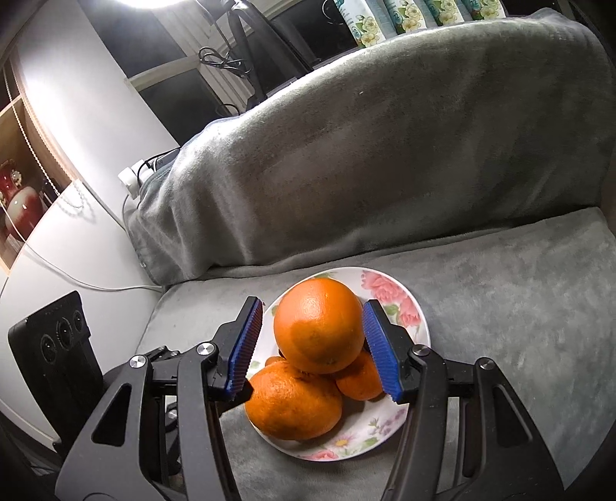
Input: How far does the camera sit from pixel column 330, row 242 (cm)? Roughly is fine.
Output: Approximately 29 centimetres.
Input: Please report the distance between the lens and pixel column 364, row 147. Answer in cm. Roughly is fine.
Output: Approximately 18 centimetres.
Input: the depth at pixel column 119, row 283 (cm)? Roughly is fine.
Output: Approximately 43 centimetres.
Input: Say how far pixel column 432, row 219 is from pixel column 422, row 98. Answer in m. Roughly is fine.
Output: Approximately 0.12 metres.
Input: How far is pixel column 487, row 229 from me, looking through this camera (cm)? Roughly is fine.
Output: Approximately 19 centimetres.
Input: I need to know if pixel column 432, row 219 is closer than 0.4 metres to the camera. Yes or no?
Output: Yes.
